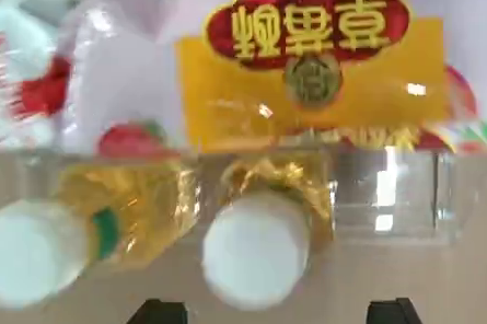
### Please say whether the cap @ (x=257, y=239) is too wide for gripper fingers that open to 20 mm.
yep

### Across the image, toward the cap @ (x=257, y=239), which way does the juice bottle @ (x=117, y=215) need to go? Left or right?
right

